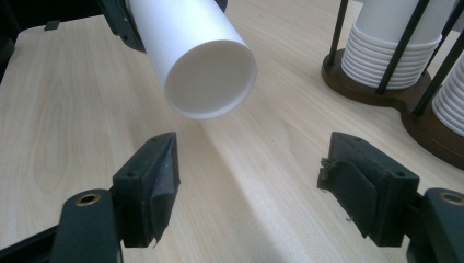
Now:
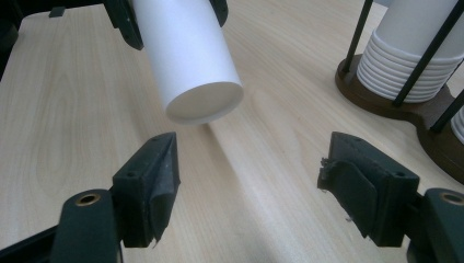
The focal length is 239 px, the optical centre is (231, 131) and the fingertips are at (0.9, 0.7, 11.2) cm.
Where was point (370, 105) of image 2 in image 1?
[355, 94]
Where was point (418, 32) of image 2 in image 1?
[393, 20]
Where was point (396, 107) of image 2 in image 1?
[380, 95]
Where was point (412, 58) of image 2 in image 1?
[389, 46]
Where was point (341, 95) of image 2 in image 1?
[328, 87]
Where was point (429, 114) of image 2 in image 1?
[411, 99]
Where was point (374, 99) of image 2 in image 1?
[359, 88]
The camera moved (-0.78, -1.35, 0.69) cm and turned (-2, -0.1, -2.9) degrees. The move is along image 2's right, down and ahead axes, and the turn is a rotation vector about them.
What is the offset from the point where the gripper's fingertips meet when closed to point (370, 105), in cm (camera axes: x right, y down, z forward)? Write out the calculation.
In image 1: (355, 94)
Lens distortion: small
Corrected for the turn = (355, 94) rotated by (2, 0.1, 2.9) degrees = (358, 92)
Disparity in y = 92 - 105 = -13 px
Pixels from centre = 92 - 131 = -39 px
Depth = (focal length · move down - pixels from centre · move ahead) / disparity = (239 · (-1.35) - (-39) · 0.69) / (-13) = (-322.65 - (-26.91)) / (-13) = -295.74 / (-13) = 22.7 cm
Right of the camera = (x - centre x) · depth / focal length = (370 - 231) · 22.7 / 239 = 13.2 cm
Down from the camera = (y - centre y) · depth / focal length = (105 - 131) · 22.7 / 239 = -2.5 cm
From the fingertips = (right, down, depth) - fingertips = (13.2, -2.5, 22.7) - (0.9, 0.7, 11.2) = (12.3, -3.2, 11.5) cm
If I closed now, would that point be between the fingertips? no
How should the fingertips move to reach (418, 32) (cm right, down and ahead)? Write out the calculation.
In image 1: (393, 20)
Lens distortion: small
Corrected for the turn = (393, 20) rotated by (2, 0.1, 2.9) degrees = (402, 18)
Disparity in x = 402 - 418 = -16 px
Pixels from centre = 402 - 231 = 171 px
Depth = (focal length · move right - pixels from centre · move ahead) / disparity = (239 · (-0.78) - 171 · 0.69) / (-16) = (-186.42 - 117.99) / (-16) = -304.41 / (-16) = 19.0 cm
Right of the camera ≈ 15.0 cm
Down from the camera ≈ -8.0 cm
From the fingertips = (right, down, depth) - fingertips = (15.0, -8.0, 19.0) - (0.9, 0.7, 11.2) = (14.1, -8.7, 7.8) cm
If I closed now, would that point be between the fingertips? no
